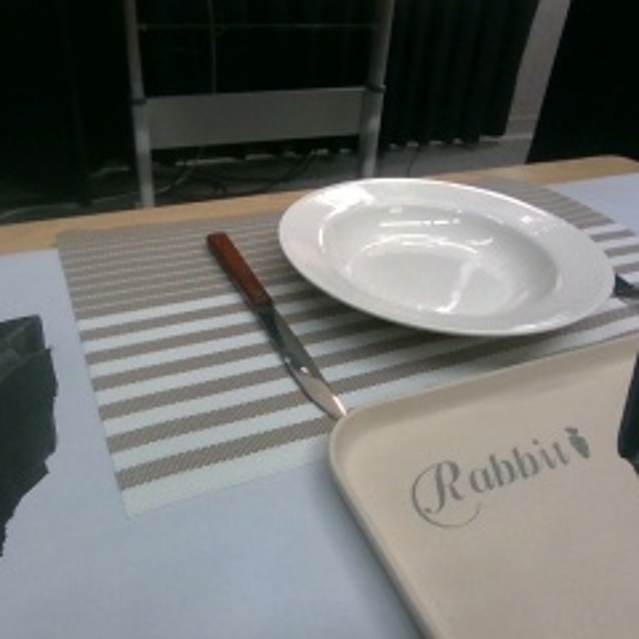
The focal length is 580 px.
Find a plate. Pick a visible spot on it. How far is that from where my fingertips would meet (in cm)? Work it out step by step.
Where the fingertips would meet: at (331, 358), depth ≈ 11.4 cm
Plate: at (437, 254), depth ≈ 42.4 cm
Ahead = object depth − fingertip depth = 42.4 − 11.4 = 31.0 cm
Right of the fingertips ≈ 10.4 cm
Down from the fingertips ≈ -5.6 cm
Total distance = √(ahead² + right² + down²) = √(31.0² + 10.4² + (-5.6)²) = 33.2 cm
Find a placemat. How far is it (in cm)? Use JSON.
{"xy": [214, 422], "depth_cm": 28.5}
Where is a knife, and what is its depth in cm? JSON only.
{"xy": [299, 363], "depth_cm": 32.0}
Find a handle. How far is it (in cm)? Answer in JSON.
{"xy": [224, 254], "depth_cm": 40.4}
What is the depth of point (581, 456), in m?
0.27
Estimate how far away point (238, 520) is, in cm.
23.9
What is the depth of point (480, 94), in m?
2.54
